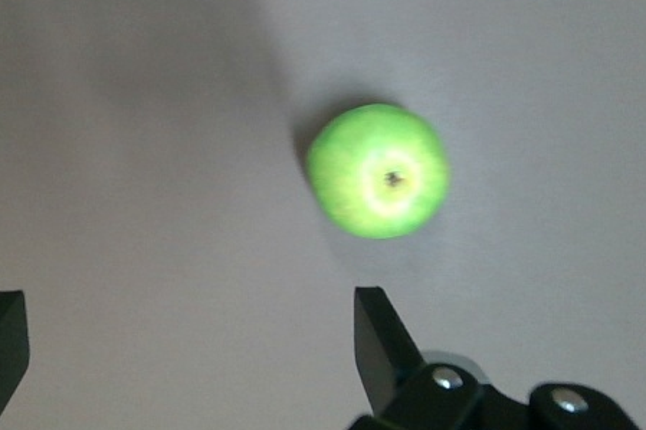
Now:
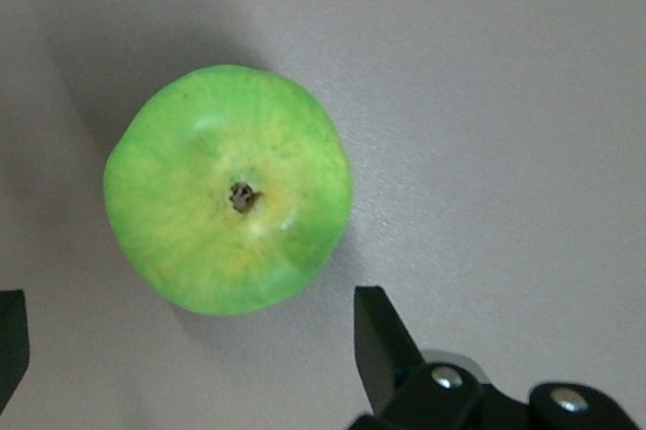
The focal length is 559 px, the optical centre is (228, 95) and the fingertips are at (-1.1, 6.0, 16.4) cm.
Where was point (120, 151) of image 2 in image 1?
[327, 146]
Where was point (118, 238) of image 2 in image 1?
[318, 190]
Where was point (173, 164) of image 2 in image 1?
[358, 158]
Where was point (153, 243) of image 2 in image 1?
[342, 196]
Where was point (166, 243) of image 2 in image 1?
[349, 197]
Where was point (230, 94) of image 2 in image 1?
[392, 126]
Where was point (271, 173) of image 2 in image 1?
[409, 169]
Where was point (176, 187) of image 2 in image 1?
[358, 170]
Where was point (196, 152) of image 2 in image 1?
[372, 154]
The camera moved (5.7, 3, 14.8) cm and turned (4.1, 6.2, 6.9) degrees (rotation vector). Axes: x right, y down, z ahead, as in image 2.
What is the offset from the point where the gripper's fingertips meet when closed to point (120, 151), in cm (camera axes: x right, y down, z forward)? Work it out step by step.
In image 1: (327, 146)
Lens distortion: small
Corrected for the turn = (327, 146) rotated by (-4.1, -6.2, -6.9) degrees = (274, 177)
Disparity in x = 274 - 120 = 154 px
Pixels from centre = 274 - 228 = 46 px
Depth = (focal length × move right - pixels from centre × move ahead) / disparity = (559 × 5.7 - 46 × 14.8) / 154 = (3186.3 - 680.8) / 154 = 2505.5 / 154 = 16.3 cm
Right of the camera = (x - centre x) × depth / focal length = (120 - 228) × 16.3 / 559 = -3.1 cm
Down from the camera = (y - centre y) × depth / focal length = (151 - 95) × 16.3 / 559 = 1.6 cm
Offset = (right, down, depth) - fingertips = (-3.1, 1.6, 16.3) - (-1.1, 6.0, 16.4) = (-2.0, -4.4, -0.1) cm
Would closing now pinch that exact spot? no
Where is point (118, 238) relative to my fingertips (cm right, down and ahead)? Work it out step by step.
In image 1: (318, 190)
Lens distortion: small
Corrected for the turn = (318, 190) rotated by (-4.1, -6.2, -6.9) degrees = (271, 222)
Disparity in x = 271 - 118 = 153 px
Pixels from centre = 271 - 228 = 43 px
Depth = (focal length × move right - pixels from centre × move ahead) / disparity = (559 × 5.7 - 43 × 14.8) / 153 = (3186.3 - 636.4) / 153 = 2549.9 / 153 = 16.7 cm
Right of the camera = (x - centre x) × depth / focal length = (118 - 228) × 16.7 / 559 = -3.3 cm
Down from the camera = (y - centre y) × depth / focal length = (238 - 95) × 16.7 / 559 = 4.3 cm
Offset = (right, down, depth) - fingertips = (-3.3, 4.3, 16.7) - (-1.1, 6.0, 16.4) = (-2.2, -1.7, 0.3) cm
Would closing now pinch that exact spot? maybe
